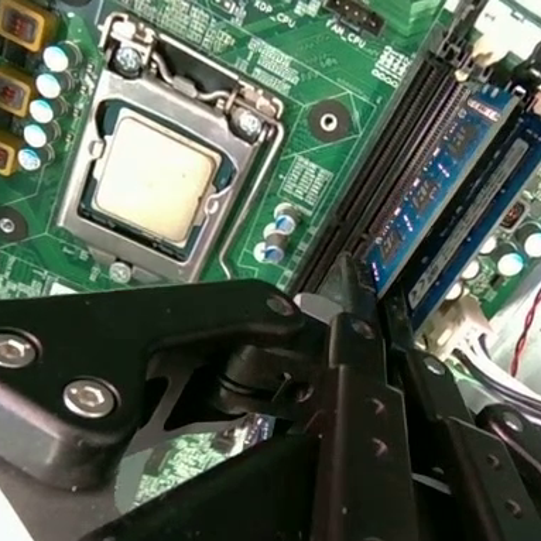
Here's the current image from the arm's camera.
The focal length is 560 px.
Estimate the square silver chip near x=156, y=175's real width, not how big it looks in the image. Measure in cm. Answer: 3.0 centimeters
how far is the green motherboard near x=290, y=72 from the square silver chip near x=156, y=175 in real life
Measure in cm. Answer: 4.8 centimeters
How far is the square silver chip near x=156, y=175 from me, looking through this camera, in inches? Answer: 6.3 inches
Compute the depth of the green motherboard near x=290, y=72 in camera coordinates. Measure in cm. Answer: 15.2 centimeters
